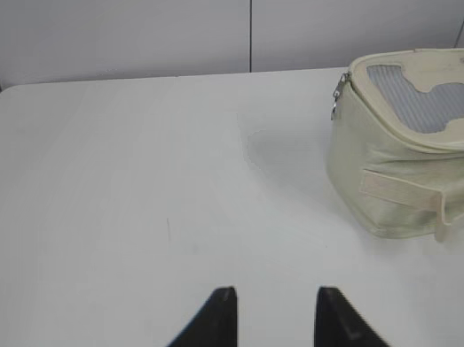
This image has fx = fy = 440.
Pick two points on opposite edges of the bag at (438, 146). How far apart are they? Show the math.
Physical size ≈ 20.4 cm
Endpoints: (438, 50), (438, 240)
Size in pixels = 240 - 50 = 190 px
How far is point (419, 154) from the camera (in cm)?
38.7
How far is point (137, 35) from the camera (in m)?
0.668
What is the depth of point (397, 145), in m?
0.385
